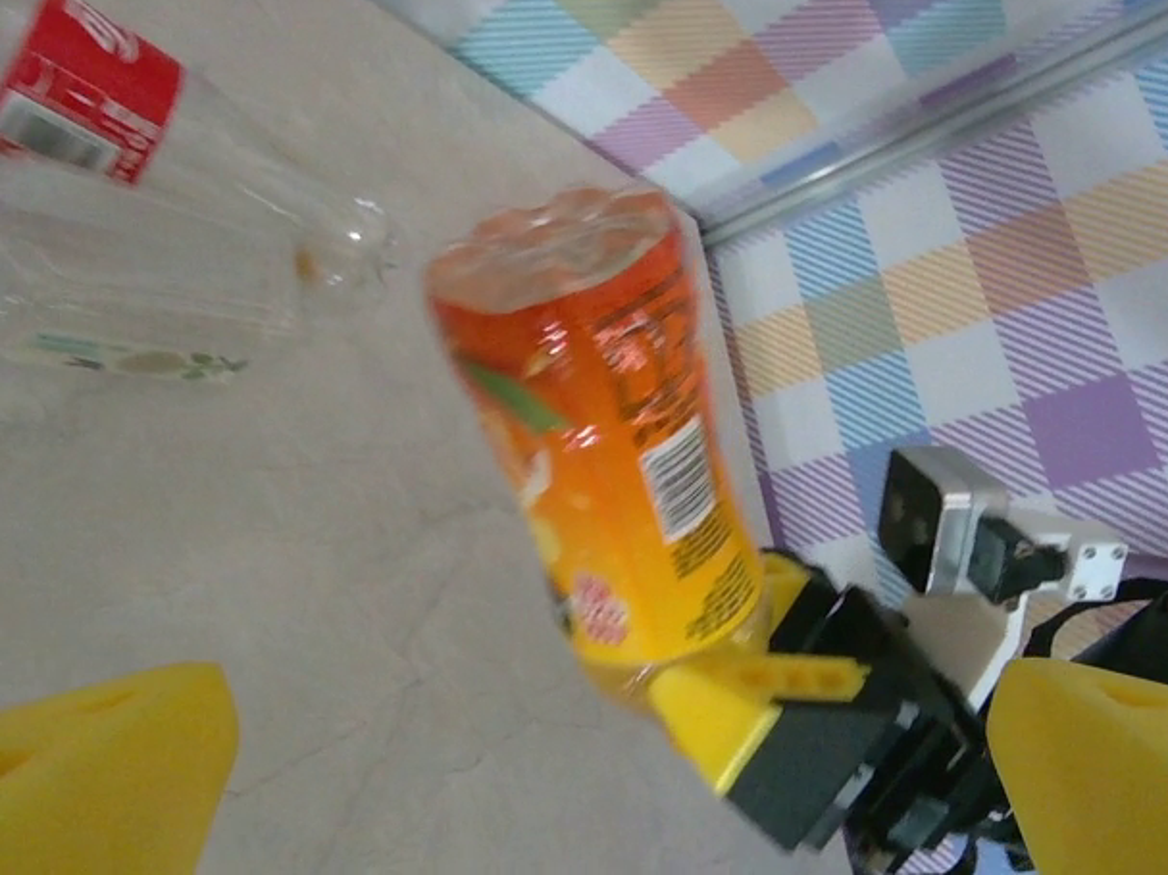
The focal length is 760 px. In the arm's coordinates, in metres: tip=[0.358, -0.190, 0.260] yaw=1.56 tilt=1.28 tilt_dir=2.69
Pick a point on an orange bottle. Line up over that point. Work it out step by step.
Orange bottle: at (616, 433)
Spot straight below the gripper: left of the picture
Error right in the picture ≈ 0.040 m
Error up in the picture ≈ 0.070 m
Picture right, in the arm's axes = (cos(yaw), sin(yaw)) = (cos(1.56), sin(1.56)) = (0.011, 1.000)
Picture up, in the arm's axes = (-sin(yaw), cos(yaw)) = (-1.000, 0.011)
Move = error right * picture right + error up * picture up = 0.040 * (0.011, 1.000) + 0.070 * (-1.000, 0.011) = (-0.070, 0.041) m
Target = tip + move = (0.358, -0.190) + (-0.070, 0.041) = (0.288, -0.149) m
Distance to move = sqrt((-0.070)^2 + 0.041^2) = 0.081 m
Lined up before moving (within 0.02 m)? 0.081 >= 0.02, so no
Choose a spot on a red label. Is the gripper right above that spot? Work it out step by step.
Red label: at (116, 106)
Spot straight below the gripper: left of the picture
Error right in the picture ≈ -0.051 m (measured parallel to the ground, though from here the point appears right of the landing spot)
Error up in the picture ≈ 0.214 m
Picture right, in the arm's axes = (cos(yaw), sin(yaw)) = (cos(1.56), sin(1.56)) = (0.011, 1.000)
Picture up, in the arm's axes = (-sin(yaw), cos(yaw)) = (-1.000, 0.011)
Move = error right * picture right + error up * picture up = -0.051 * (0.011, 1.000) + 0.214 * (-1.000, 0.011) = (-0.215, -0.049) m
Target = tip + move = (0.358, -0.190) + (-0.215, -0.049) = (0.143, -0.239) m
Distance to move = sqrt((-0.215)^2 + (-0.049)^2) = 0.221 m
Lined up (within 0.02 m)? 0.221 >= 0.02, so no
